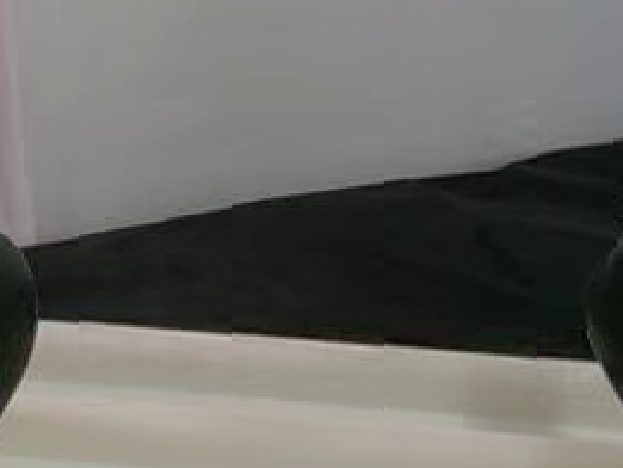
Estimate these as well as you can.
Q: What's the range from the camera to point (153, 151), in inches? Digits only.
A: 22
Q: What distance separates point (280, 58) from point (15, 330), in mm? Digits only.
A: 496
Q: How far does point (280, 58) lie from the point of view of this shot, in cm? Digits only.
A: 58
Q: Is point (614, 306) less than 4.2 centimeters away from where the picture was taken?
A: No.
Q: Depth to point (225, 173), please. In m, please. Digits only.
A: 0.59
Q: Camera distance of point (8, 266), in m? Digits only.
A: 0.09
